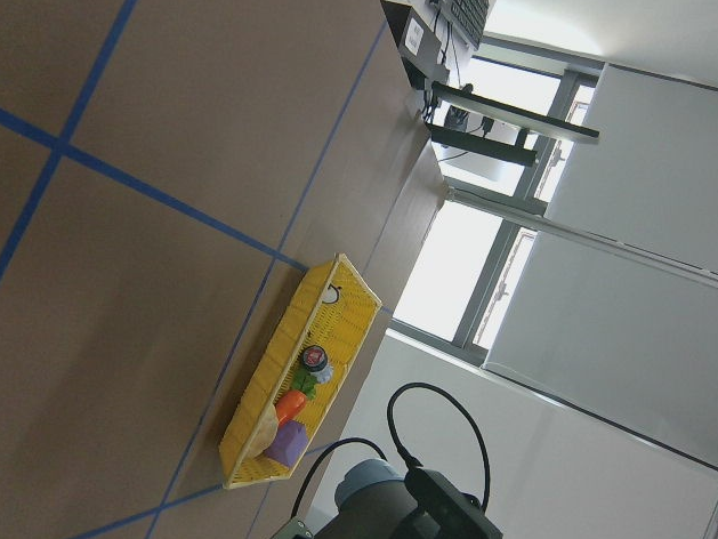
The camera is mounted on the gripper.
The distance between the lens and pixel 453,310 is 2.95 m.
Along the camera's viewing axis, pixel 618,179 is 2.71 m out.
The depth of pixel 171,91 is 0.48 m.
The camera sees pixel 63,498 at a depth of 0.56 m.
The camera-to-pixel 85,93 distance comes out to 0.41 m.
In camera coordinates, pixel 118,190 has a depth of 0.47 m.
